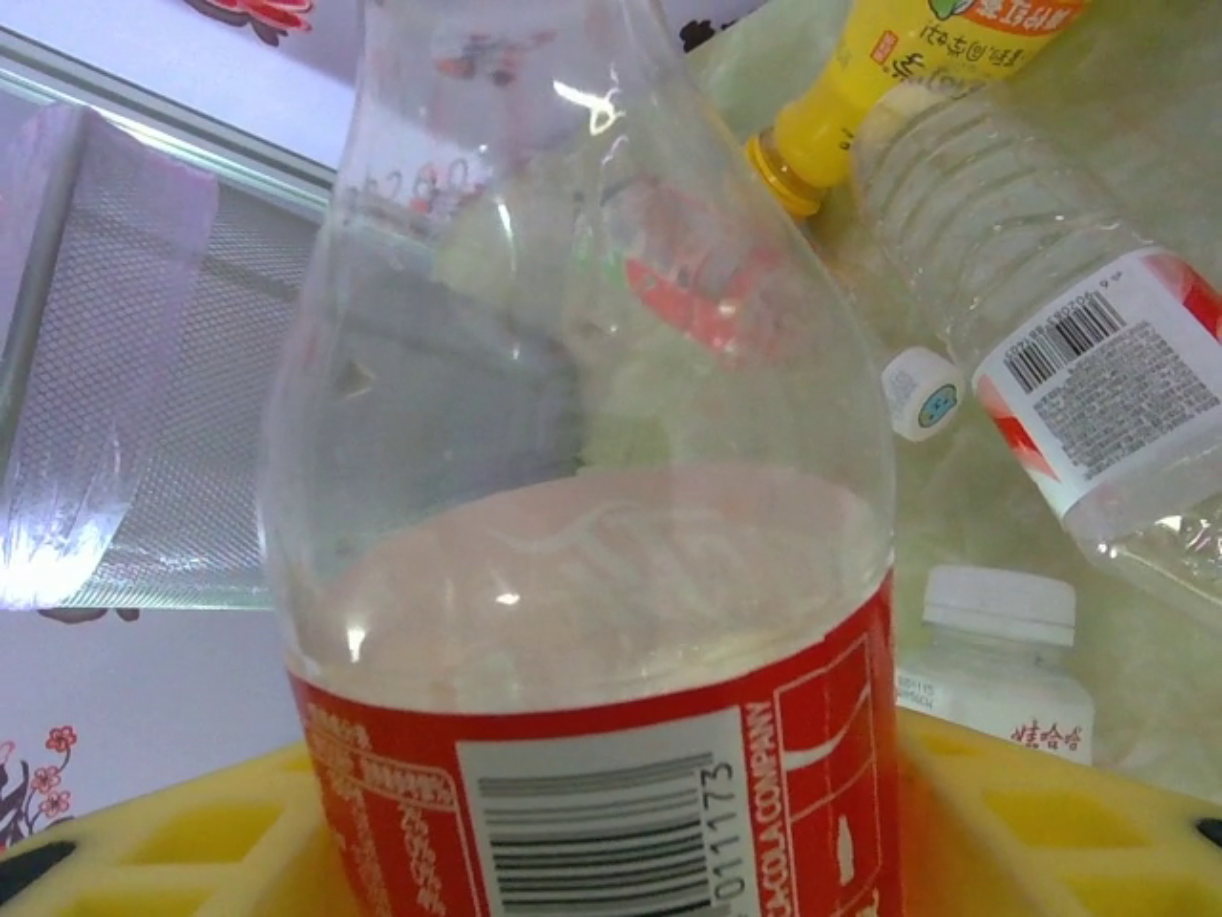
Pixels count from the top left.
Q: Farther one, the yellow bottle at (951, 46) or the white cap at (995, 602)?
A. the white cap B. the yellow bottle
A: B. the yellow bottle
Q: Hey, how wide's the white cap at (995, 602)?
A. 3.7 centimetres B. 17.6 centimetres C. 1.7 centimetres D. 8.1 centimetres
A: C. 1.7 centimetres
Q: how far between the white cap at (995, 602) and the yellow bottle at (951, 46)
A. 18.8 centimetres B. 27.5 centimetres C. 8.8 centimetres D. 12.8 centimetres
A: A. 18.8 centimetres
